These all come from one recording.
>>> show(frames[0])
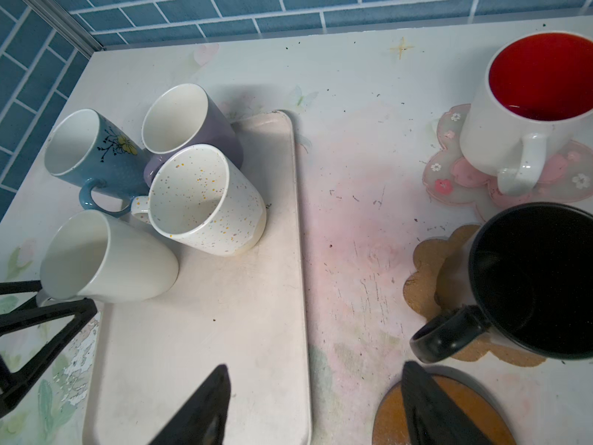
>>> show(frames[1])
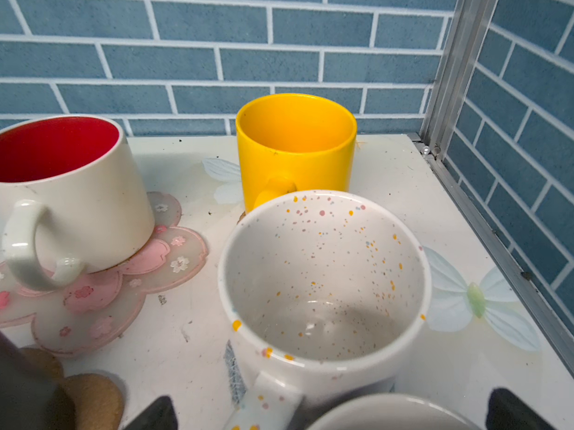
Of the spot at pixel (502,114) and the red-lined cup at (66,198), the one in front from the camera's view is the red-lined cup at (66,198).
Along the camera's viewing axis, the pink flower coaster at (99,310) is 9 inches out.
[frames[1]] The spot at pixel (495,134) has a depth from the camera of 14 inches.
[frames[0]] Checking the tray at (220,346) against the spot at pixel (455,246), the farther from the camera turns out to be the tray at (220,346).
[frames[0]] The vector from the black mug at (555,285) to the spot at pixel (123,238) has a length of 15 inches.
